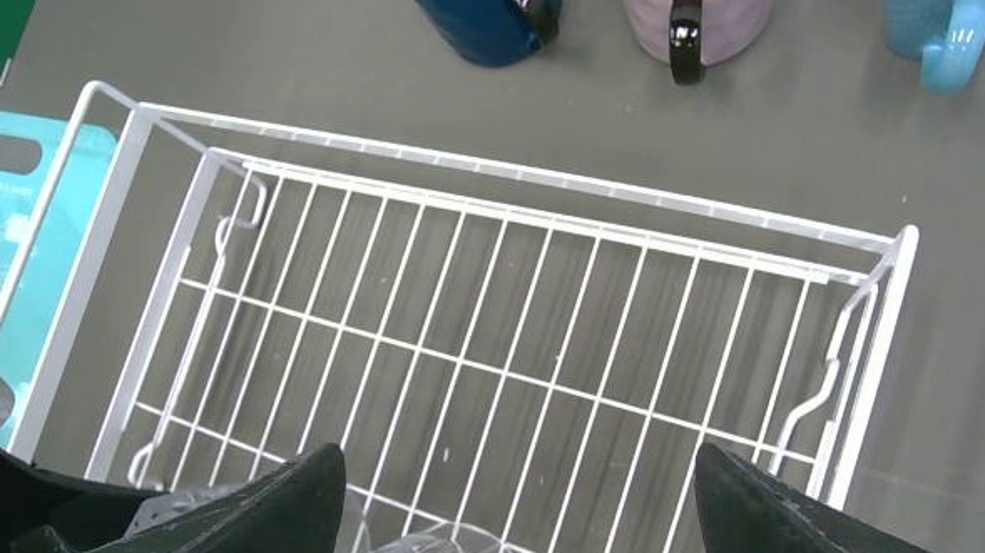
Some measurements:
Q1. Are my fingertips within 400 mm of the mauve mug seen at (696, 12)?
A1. Yes.

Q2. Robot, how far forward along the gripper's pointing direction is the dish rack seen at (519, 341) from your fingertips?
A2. 185 mm.

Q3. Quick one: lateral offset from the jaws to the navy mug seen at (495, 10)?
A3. Left: 18 mm.

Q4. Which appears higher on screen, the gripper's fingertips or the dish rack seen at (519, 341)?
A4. The dish rack seen at (519, 341).

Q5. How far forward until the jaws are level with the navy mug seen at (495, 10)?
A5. 312 mm.

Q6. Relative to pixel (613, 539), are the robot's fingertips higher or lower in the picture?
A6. Higher.

